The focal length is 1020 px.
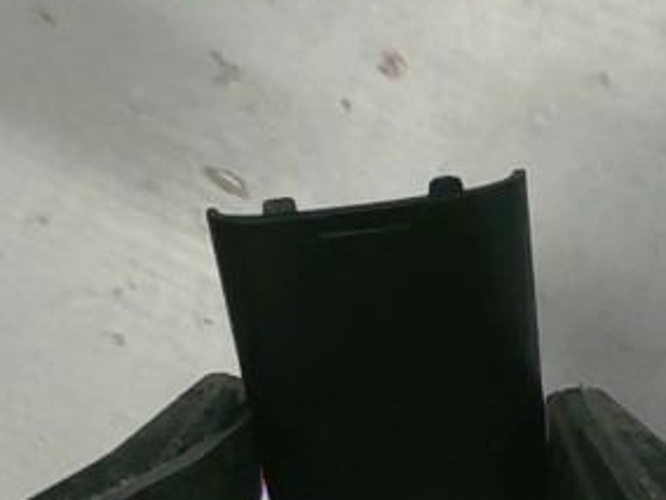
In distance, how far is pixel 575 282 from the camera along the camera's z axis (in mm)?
209

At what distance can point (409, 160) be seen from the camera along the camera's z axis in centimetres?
21.6

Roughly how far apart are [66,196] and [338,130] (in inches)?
2.64

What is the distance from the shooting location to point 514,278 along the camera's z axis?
0.128m

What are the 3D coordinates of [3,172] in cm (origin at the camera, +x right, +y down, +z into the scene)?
(-7.6, -1.8, 24.5)

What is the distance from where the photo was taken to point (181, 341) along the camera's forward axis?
9.30 inches

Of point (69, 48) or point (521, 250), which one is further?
point (69, 48)

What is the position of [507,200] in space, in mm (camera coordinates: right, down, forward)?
(22, -6, 126)

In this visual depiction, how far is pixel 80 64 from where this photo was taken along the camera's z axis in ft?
0.775

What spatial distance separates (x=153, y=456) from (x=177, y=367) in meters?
0.132

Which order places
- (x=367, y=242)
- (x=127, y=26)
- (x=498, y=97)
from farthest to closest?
(x=127, y=26) > (x=498, y=97) > (x=367, y=242)

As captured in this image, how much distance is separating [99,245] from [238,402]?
0.118 m

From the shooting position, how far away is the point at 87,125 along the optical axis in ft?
0.778

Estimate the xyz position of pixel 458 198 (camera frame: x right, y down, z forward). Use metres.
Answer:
(0.015, -0.006, 0.123)

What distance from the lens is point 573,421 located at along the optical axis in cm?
12.0

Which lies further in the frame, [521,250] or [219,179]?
[219,179]

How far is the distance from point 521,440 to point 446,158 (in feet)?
0.300

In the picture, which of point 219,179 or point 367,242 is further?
point 219,179

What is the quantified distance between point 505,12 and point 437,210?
9.8 centimetres

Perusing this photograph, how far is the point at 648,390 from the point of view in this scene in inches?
8.13

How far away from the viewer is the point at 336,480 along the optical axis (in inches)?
5.34

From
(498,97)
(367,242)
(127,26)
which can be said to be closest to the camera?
(367,242)

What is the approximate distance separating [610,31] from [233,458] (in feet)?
0.409
